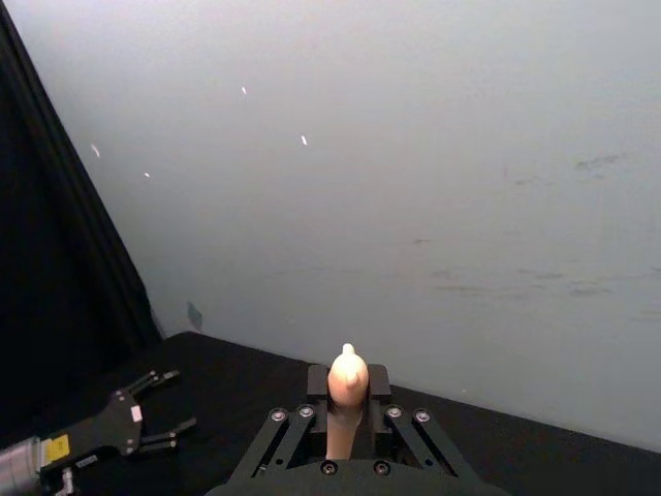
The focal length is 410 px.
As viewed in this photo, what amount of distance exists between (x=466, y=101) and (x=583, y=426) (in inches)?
14.03

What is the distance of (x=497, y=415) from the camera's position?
0.47 meters

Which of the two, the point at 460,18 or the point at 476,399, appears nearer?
the point at 460,18

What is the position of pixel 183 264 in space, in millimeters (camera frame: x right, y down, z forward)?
(-303, 33, 848)

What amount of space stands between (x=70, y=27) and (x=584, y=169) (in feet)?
2.88

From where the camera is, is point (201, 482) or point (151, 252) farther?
point (151, 252)

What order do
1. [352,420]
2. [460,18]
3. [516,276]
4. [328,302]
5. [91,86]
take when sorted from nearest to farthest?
[352,420]
[460,18]
[516,276]
[328,302]
[91,86]

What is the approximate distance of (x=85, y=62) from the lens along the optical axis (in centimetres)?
76.9

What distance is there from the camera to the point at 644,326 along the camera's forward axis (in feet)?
1.15

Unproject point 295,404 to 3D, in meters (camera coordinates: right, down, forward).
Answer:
(-0.048, 0.228, 0.593)

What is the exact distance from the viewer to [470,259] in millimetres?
431

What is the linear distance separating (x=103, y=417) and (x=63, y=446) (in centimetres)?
4.2

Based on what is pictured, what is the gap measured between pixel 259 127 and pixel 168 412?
0.49 meters

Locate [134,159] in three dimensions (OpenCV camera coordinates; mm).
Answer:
(-381, -175, 796)

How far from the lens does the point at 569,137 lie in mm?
329

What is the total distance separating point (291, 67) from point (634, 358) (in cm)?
46.0

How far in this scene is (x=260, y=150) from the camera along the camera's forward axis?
1.850 ft

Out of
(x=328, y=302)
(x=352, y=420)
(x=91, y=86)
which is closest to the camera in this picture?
(x=352, y=420)

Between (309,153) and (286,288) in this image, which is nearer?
(309,153)

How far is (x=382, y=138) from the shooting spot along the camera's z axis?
0.44 metres

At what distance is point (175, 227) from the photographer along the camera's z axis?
805mm

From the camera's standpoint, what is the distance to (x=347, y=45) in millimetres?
419

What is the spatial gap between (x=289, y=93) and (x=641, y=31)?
341 mm
